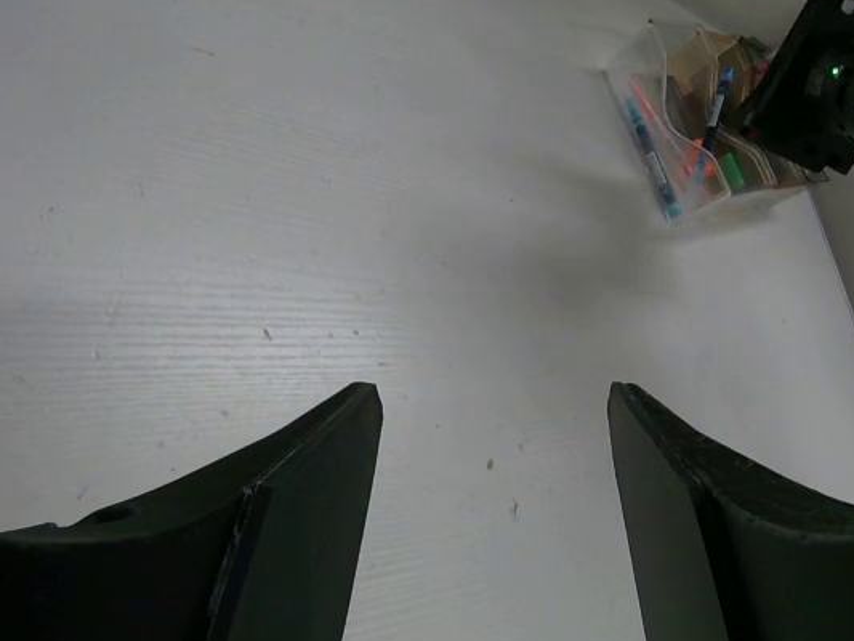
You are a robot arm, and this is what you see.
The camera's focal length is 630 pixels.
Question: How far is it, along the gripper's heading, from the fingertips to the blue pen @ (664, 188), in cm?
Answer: 34.2 centimetres.

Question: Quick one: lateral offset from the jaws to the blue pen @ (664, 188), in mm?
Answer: Right 131 millimetres.

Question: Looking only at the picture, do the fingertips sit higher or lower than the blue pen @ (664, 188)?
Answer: Lower.

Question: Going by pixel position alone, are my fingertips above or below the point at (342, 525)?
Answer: Above.

